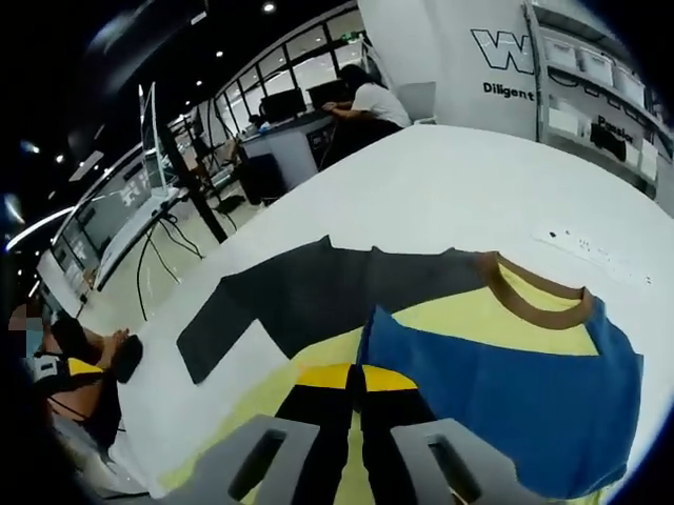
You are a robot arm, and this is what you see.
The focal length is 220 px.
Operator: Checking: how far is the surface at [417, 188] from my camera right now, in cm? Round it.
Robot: The camera is 34 centimeters from the surface at [417, 188].
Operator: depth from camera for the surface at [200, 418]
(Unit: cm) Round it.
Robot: Looks like 14 centimeters.
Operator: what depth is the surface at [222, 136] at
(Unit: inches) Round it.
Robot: Its depth is about 169 inches.
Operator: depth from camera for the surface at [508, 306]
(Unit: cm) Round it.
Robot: Roughly 16 centimeters from the viewpoint.
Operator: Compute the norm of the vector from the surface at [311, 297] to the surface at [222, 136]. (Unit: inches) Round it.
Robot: My estimate is 242 inches.
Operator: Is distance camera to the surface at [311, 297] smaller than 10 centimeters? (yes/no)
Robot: No.
